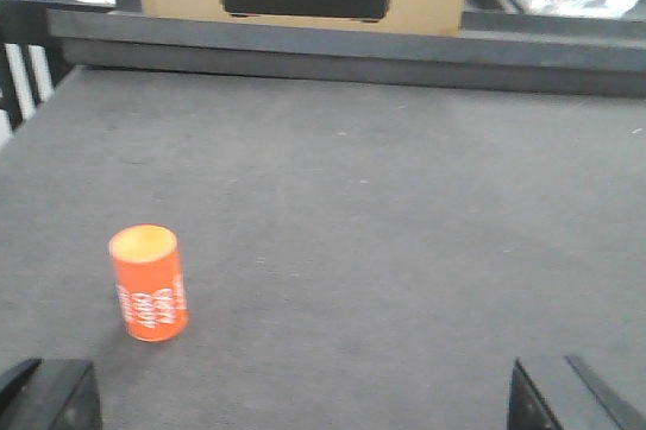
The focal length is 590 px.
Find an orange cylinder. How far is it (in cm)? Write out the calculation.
Position in the image: (144, 248)
Endpoints: (140, 224), (158, 339)
Span in pixels = √((158 - 140)² + (339 - 224)²) = 116 px
True span ≈ 9.0 cm
Depth = focal length × true span / span in pixels = 590 × 9.0 / 116 = 45.8 cm
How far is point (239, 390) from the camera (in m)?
0.411
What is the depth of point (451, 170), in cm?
69.1
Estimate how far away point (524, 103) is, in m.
0.851
